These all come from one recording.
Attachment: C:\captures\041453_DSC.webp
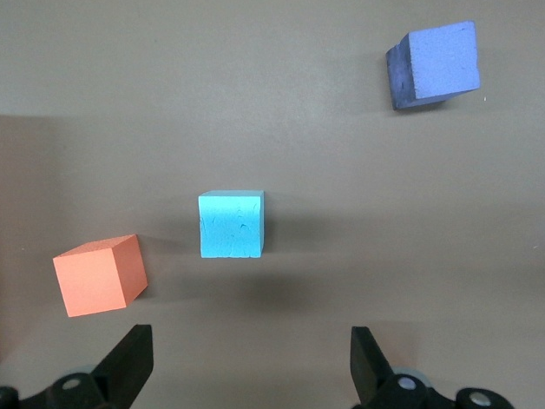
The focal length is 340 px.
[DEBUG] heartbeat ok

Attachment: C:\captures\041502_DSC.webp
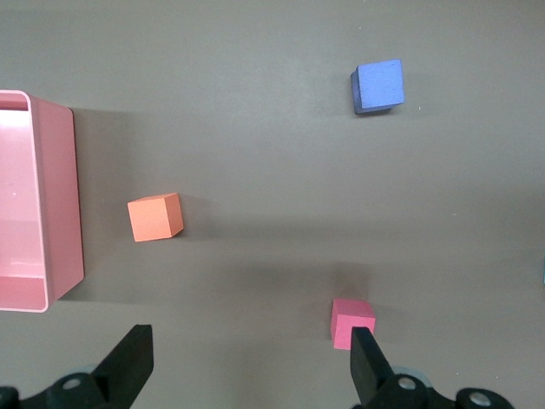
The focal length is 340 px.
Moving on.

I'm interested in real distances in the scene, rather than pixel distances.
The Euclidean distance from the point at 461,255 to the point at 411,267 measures 8.2cm.
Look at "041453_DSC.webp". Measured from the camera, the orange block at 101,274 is 32.5cm away.
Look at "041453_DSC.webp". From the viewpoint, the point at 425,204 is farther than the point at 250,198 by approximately 5.7cm.
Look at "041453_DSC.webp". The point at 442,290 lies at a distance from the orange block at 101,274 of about 37.1cm.
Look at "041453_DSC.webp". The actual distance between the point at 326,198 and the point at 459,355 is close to 25.2cm.
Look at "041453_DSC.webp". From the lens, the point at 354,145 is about 36.6cm away.
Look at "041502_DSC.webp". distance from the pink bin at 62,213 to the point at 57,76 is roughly 22.4cm
